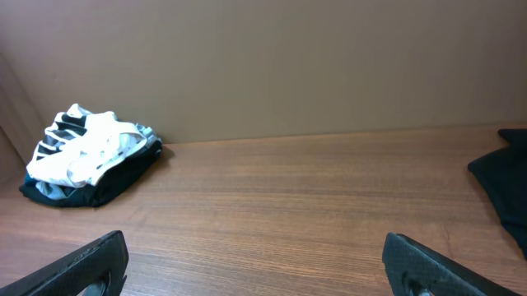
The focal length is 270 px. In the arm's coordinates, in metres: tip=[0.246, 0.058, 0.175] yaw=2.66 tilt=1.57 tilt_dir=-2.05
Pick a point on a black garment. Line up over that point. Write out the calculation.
Black garment: at (498, 169)
Spot straight below the gripper: below the image
Error right in the image ~ 0.308 m
Error up in the image ~ 0.259 m
Image right, in the arm's axes = (cos(yaw), sin(yaw)) = (cos(2.66), sin(2.66)) = (-0.886, 0.463)
Image up, in the arm's axes = (-sin(yaw), cos(yaw)) = (-0.463, -0.886)
Move = error right * image right + error up * image up = 0.308 * (-0.886, 0.463) + 0.259 * (-0.463, -0.886) = (-0.393, -0.087) m
Goal = tip + move = (0.246, 0.058) + (-0.393, -0.087) = (-0.147, -0.029) m
Distance to move = sqrt((-0.393)**2 + (-0.087)**2) = 0.403 m
Lined up to begin with (within 0.02 m)? 0.403 >= 0.02, so no
